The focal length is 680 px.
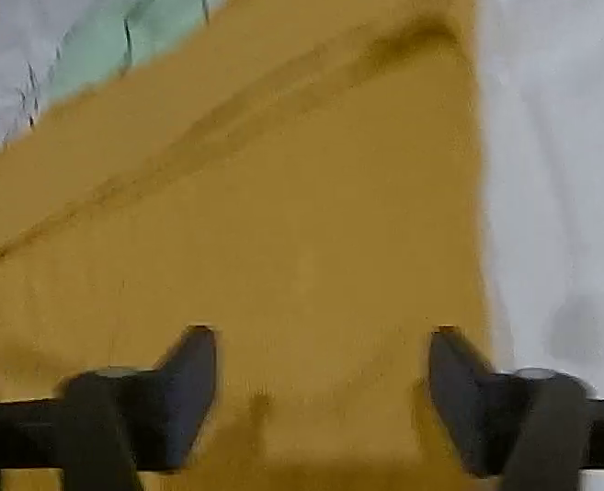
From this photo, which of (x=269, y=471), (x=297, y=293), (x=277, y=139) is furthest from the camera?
(x=277, y=139)

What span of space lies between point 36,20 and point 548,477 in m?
0.763

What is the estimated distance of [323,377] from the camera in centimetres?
23.1

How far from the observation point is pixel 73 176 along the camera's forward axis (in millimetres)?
426

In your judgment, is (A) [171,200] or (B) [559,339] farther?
(A) [171,200]

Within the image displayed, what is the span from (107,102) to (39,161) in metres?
0.067

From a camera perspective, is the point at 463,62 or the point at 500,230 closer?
the point at 500,230

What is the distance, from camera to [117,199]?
1.249 ft

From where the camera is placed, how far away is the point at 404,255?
0.241m

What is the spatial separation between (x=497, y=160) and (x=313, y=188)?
0.079m

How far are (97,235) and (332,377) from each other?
7.62 inches

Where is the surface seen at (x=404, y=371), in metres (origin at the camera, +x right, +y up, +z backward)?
(0.032, -0.040, -0.214)

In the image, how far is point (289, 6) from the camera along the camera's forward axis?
0.379m

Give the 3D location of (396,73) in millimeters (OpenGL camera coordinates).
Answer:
(42, 77, -299)

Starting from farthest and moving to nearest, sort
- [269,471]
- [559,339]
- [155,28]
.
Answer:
1. [155,28]
2. [269,471]
3. [559,339]

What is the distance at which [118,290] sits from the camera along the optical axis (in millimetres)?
331

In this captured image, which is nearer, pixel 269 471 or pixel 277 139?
pixel 269 471

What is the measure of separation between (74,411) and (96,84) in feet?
1.500

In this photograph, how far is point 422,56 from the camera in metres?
0.297

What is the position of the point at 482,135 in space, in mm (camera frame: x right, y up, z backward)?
(69, 42, -256)

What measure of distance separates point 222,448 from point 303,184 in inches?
4.60

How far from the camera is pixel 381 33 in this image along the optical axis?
12.45 inches

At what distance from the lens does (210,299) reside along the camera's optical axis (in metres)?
0.287
